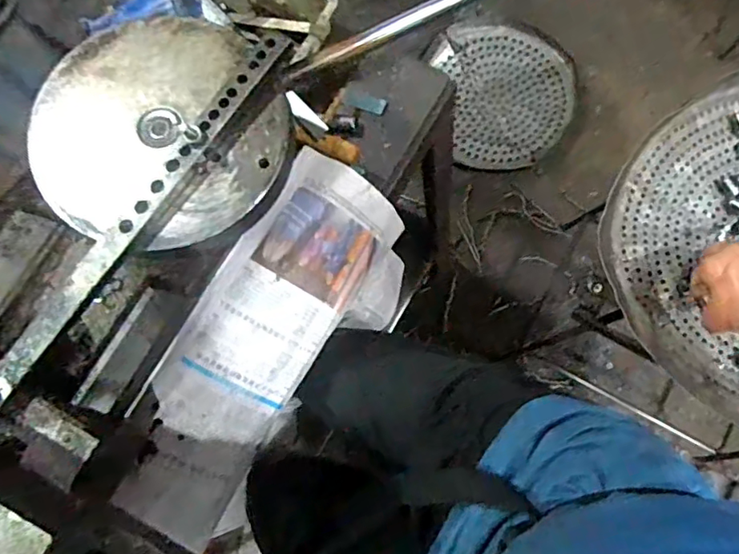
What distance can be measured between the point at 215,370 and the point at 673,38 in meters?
1.446

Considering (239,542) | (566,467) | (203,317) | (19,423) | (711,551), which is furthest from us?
(239,542)

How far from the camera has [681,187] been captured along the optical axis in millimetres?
578

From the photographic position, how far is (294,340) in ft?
1.735

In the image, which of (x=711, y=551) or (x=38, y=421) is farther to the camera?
(x=38, y=421)

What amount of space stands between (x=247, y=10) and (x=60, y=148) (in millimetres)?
265

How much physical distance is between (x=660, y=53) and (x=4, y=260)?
1493 mm

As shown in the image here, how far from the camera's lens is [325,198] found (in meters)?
0.518

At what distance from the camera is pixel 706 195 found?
1.882ft

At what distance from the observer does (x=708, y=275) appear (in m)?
0.466

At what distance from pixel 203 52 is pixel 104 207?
14.2 cm

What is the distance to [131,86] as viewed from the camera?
0.460 meters

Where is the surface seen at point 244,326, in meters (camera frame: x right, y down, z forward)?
(-0.109, 0.046, 0.511)

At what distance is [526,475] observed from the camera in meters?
0.457

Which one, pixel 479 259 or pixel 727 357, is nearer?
pixel 727 357

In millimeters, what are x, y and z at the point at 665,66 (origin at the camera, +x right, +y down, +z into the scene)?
(754, -532, 1334)

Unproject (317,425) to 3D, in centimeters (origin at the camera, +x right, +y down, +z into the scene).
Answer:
(-5.0, 15.3, 56.9)

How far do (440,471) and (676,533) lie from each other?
0.810 ft

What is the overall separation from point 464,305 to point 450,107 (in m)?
0.474

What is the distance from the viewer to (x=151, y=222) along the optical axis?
1.390 ft

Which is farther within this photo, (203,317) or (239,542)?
(239,542)

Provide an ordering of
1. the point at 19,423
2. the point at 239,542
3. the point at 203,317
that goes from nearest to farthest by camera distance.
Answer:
the point at 19,423 < the point at 203,317 < the point at 239,542

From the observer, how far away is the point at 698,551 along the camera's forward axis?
0.913ft
